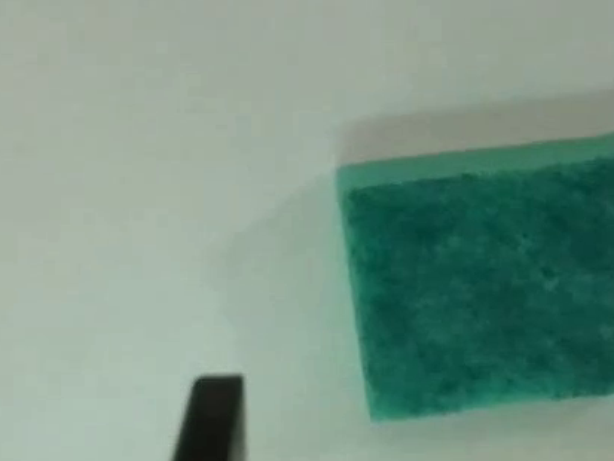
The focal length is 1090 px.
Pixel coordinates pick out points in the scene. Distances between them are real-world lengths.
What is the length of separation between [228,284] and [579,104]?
0.310 ft

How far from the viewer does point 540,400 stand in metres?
0.281

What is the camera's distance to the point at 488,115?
257 mm

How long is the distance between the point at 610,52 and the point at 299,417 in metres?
0.118

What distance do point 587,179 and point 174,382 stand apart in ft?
0.376

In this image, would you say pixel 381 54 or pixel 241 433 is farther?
pixel 381 54

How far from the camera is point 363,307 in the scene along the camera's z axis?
271mm

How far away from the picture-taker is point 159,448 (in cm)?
28.4

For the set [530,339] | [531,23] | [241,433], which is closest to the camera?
[241,433]

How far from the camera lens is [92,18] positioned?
249mm

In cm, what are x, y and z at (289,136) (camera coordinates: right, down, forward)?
(-0.4, -2.2, 25.8)

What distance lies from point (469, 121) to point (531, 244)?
0.113 ft

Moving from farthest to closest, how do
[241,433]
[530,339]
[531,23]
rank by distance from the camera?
[530,339], [531,23], [241,433]

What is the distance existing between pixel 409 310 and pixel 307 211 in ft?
0.117

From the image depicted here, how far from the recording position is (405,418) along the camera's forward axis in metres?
0.280

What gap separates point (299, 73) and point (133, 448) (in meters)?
0.107

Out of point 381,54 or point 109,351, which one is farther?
point 109,351

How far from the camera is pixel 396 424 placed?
0.283 meters

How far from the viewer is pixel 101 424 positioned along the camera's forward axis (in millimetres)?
282

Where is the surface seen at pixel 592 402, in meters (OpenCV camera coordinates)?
(0.075, 0.045, 0.282)

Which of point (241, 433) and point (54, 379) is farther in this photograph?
point (54, 379)

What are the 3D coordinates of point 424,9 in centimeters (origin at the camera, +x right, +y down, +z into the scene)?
(2.7, -5.0, 24.9)

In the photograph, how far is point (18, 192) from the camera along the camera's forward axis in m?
0.261
